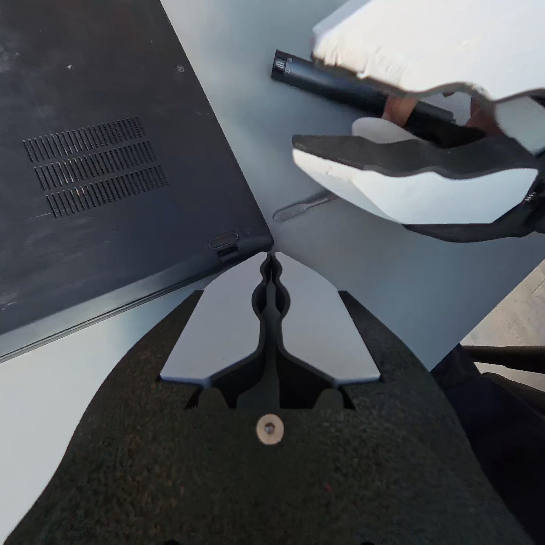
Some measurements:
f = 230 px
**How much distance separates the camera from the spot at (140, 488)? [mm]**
Looks like 41mm.

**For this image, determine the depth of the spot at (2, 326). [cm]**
10.5cm, roughly.

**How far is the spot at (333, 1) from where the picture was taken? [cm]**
Close to 20.1cm.

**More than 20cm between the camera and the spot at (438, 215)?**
no

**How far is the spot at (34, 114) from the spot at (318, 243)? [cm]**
It's about 17.8cm.

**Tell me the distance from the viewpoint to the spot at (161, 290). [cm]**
That's 12.5cm.

